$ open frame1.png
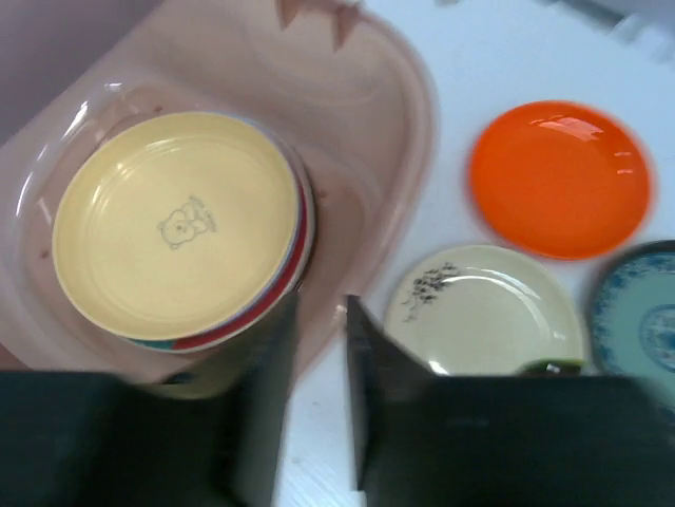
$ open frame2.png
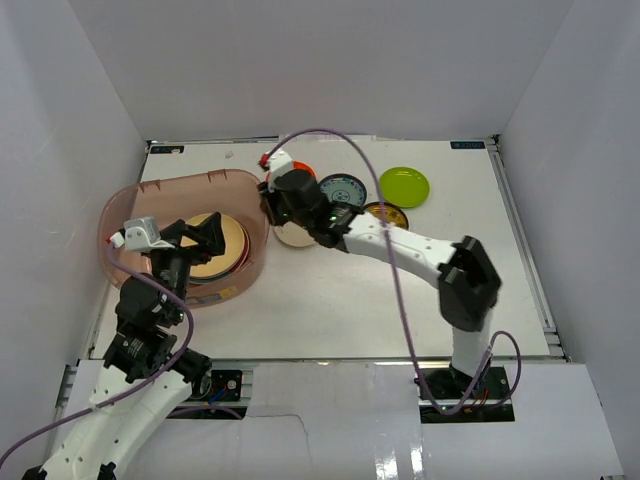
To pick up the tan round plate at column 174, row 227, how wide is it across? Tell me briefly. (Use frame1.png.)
That'd be about 8.0 in.
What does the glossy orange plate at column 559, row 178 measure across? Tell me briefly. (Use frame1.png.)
About 6.0 in across.
